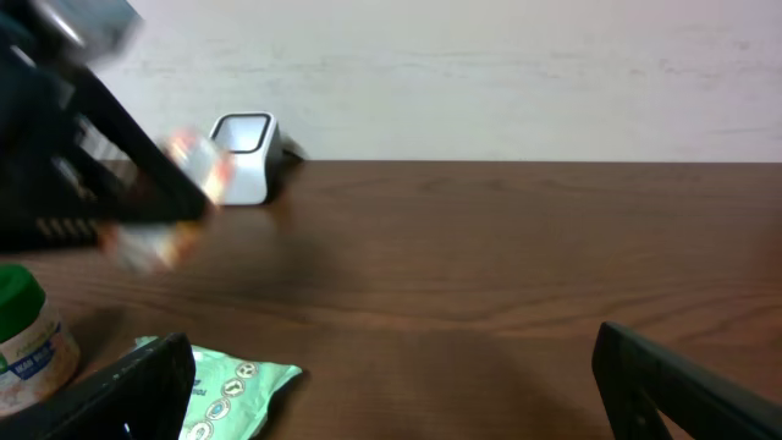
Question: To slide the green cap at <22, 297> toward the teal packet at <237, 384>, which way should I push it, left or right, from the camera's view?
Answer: right

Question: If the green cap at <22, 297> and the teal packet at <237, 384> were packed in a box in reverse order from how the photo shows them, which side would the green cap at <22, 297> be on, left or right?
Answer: right

